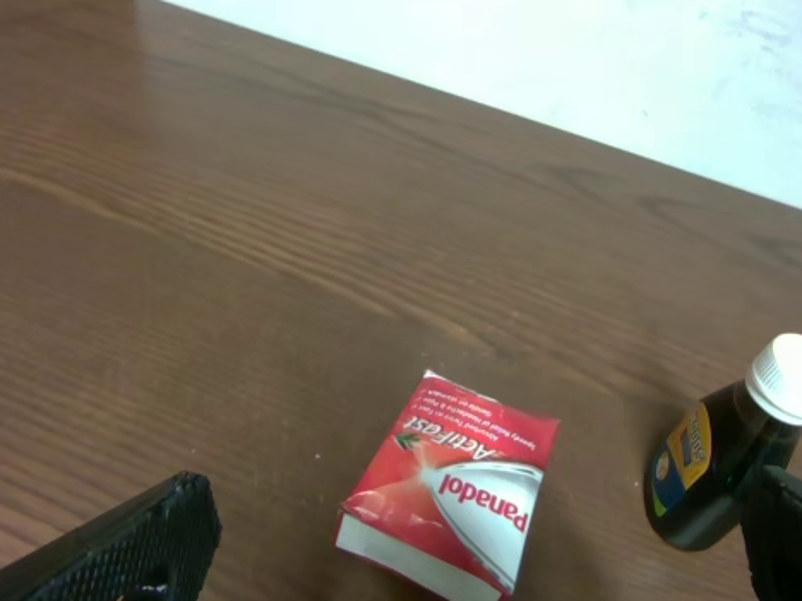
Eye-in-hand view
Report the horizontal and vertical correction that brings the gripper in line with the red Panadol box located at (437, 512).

0.011 m to the left, then 0.097 m down

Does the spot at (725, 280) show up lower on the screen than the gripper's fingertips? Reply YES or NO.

NO

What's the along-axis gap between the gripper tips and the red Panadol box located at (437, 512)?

0.087 m

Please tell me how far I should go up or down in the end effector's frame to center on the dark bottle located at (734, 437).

0.075 m down

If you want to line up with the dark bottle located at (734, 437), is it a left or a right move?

right

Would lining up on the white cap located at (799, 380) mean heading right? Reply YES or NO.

YES

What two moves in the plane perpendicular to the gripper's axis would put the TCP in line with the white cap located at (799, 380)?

0.122 m to the right, then 0.043 m down

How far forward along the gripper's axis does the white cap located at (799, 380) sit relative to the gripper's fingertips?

0.099 m

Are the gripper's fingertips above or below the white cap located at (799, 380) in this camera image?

below

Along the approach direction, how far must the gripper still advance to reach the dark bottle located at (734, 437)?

0.106 m

